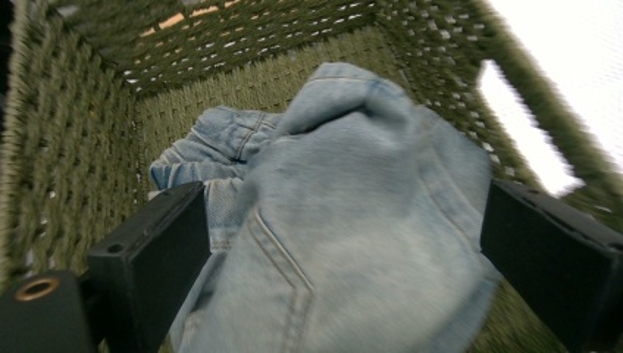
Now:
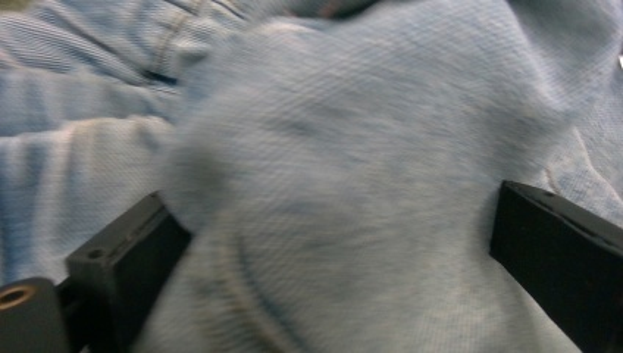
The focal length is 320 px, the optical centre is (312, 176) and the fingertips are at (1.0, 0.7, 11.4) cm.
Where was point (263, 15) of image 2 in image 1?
[278, 134]
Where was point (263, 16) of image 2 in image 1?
[278, 135]
